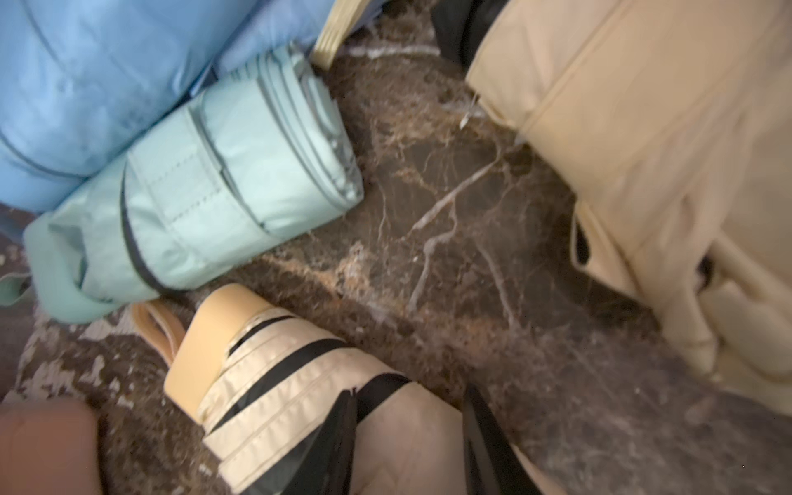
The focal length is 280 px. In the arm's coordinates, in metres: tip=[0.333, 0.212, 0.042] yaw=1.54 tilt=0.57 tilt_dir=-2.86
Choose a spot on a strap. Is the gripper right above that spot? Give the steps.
Strap: pixel (328, 43)
Where the gripper would land: (417, 376)
Gap right in the picture ≈ -0.034 m
Gap up in the picture ≈ 0.130 m
Picture right, in the arm's axes = (cos(yaw), sin(yaw)) = (cos(1.54), sin(1.54)) = (0.031, 1.000)
Picture up, in the arm's axes = (-sin(yaw), cos(yaw)) = (-1.000, 0.031)
Move = gap right * picture right + gap up * picture up = -0.034 * (0.031, 1.000) + 0.130 * (-1.000, 0.031) = (-0.131, -0.030) m
Target = tip + move = (0.333, 0.212) + (-0.131, -0.030) = (0.202, 0.182) m
Length of the move = sqrt((-0.131)^2 + (-0.030)^2) = 0.134 m
Lined up (within 0.02 m)? 0.134 >= 0.02, so no
